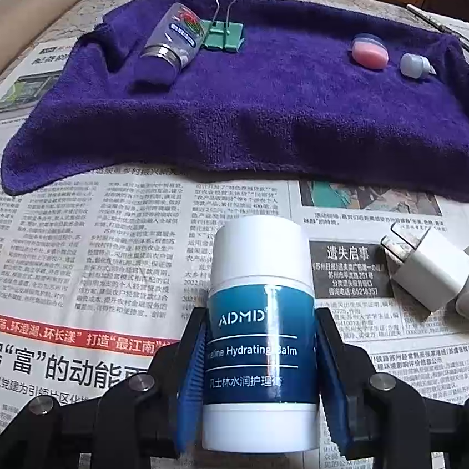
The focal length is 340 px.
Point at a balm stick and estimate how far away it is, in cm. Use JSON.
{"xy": [261, 334], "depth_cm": 9.0}
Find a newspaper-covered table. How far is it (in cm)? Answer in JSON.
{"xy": [44, 245], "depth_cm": 14.9}
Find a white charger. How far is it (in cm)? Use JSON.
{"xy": [430, 273], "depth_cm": 13.5}
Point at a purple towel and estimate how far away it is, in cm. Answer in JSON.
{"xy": [277, 112], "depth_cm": 16.4}
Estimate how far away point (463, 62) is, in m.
0.261
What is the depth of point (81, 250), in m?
0.150
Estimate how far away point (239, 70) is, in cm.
24.5
